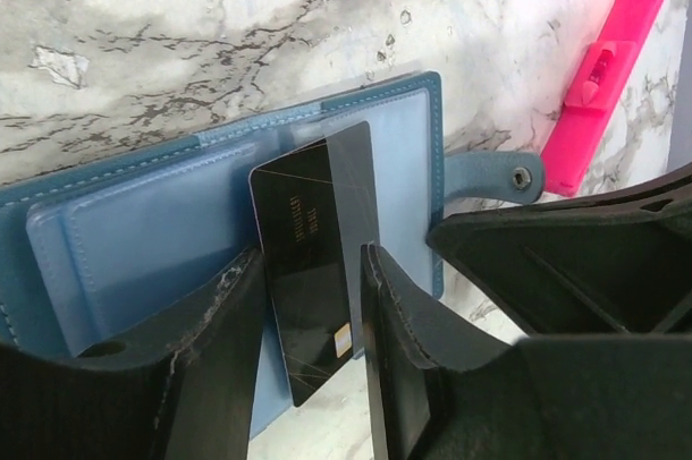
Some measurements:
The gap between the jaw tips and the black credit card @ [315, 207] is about 1.5 centimetres.
